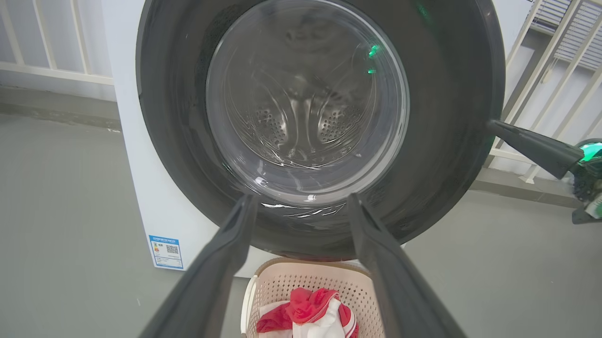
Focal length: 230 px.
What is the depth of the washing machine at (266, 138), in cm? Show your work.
True size ≈ 55.6 cm
Edge pixels: (124, 138), (492, 138)
Size in pixels = 492 − 124 = 368 px
Depth = focal length × true size ÷ size in pixels = 230 × 55.6 ÷ 368 = 34.8 cm
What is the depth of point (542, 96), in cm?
128.9
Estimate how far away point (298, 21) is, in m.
0.316
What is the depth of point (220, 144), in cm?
40.3
